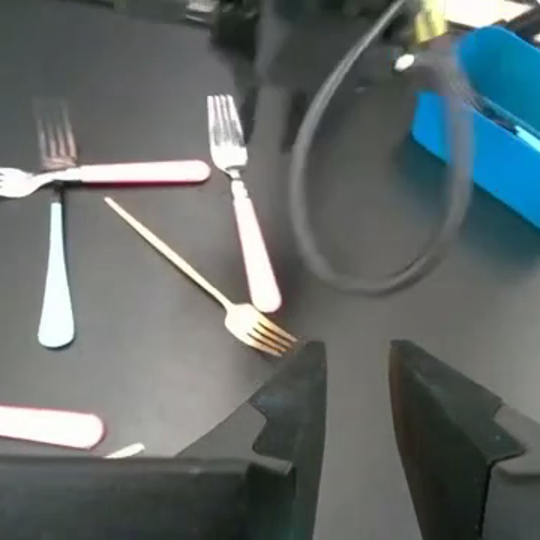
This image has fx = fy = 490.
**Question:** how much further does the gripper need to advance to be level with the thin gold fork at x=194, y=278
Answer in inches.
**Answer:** Roughly 8.9 in.

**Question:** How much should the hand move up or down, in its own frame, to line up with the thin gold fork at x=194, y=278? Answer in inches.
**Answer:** You'd move 2.5 in down.

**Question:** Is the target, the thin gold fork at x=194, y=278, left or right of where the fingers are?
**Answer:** My answer: left.

